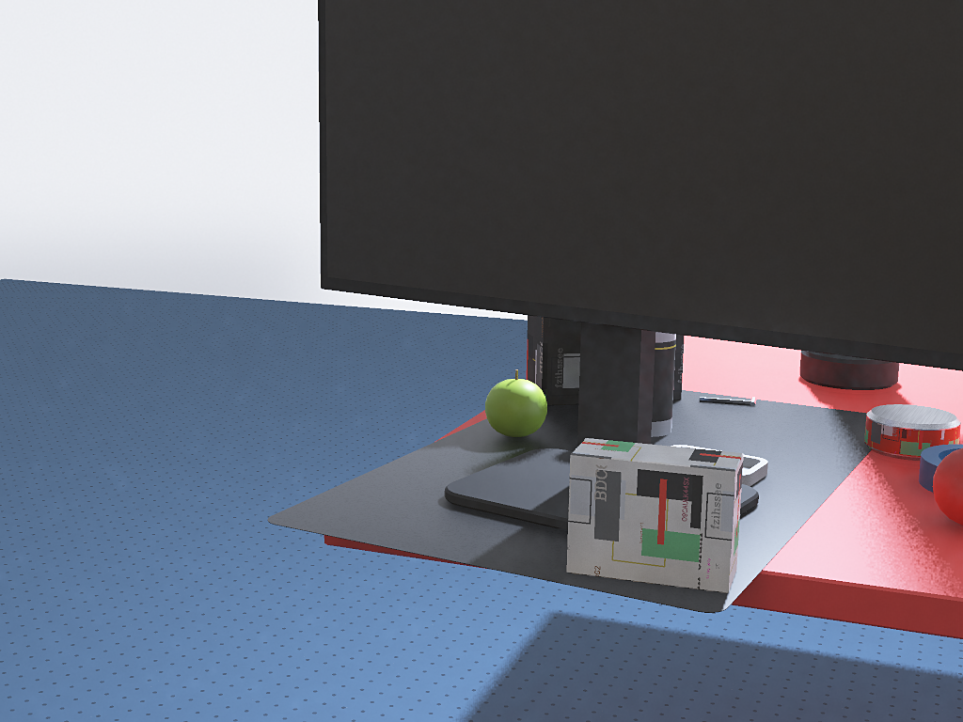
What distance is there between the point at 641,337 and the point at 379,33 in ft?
1.14

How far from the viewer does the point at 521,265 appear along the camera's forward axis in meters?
1.07

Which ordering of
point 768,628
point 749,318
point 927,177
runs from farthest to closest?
1. point 768,628
2. point 749,318
3. point 927,177

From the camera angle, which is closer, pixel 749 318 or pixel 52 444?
pixel 749 318

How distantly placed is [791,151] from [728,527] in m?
0.27

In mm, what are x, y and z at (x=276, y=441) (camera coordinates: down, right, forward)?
(237, -606, 3854)

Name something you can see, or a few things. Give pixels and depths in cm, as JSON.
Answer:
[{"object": "monitor", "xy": [649, 183], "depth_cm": 99.7}, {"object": "hex key", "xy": [729, 401], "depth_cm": 140.9}]

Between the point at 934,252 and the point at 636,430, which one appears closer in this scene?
the point at 934,252

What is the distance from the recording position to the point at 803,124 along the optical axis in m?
0.92

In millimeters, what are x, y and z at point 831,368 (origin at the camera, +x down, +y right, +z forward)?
(8, 400, 1493)

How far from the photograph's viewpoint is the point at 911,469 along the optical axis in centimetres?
117.7

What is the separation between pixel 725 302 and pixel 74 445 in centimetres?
312.8

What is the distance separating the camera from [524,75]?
3.426ft

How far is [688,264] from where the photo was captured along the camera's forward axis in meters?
0.99

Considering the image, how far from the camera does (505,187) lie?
1071 mm

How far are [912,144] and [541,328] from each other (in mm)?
559

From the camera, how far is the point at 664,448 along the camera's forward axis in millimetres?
908

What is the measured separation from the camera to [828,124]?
912 millimetres
